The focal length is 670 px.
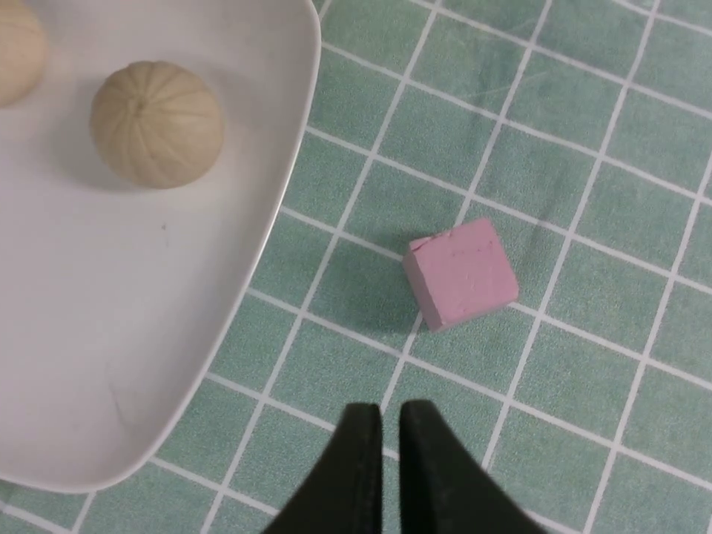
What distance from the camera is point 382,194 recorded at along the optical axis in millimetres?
311

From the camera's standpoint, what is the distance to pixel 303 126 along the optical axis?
0.957ft

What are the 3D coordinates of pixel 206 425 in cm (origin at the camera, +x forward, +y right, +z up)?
(28.8, -6.4, -6.8)

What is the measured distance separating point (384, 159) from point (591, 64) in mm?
111

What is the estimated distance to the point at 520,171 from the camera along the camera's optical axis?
0.31 metres

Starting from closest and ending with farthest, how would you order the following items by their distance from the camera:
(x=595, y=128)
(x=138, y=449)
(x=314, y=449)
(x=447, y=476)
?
1. (x=447, y=476)
2. (x=138, y=449)
3. (x=314, y=449)
4. (x=595, y=128)

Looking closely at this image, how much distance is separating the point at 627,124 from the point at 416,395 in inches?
6.40

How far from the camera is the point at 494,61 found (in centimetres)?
32.5

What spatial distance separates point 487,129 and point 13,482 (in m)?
0.25

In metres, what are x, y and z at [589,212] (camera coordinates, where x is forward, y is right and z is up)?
(0.310, 0.107, 0.025)

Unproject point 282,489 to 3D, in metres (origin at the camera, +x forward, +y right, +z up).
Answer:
(0.282, -0.031, -0.094)

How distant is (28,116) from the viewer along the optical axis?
0.990ft

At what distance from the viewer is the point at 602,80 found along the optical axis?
323 millimetres

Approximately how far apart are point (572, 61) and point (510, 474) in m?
0.20

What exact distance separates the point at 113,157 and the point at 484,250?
15.1 centimetres

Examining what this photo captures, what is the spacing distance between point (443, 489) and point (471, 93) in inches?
10.44

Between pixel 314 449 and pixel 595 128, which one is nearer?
pixel 314 449

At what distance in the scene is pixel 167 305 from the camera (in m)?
0.28

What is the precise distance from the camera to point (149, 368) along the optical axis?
0.28 m

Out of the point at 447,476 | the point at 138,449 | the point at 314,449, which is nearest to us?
the point at 447,476

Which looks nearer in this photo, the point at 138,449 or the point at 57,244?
the point at 138,449

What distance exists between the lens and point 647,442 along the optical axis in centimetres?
28.9
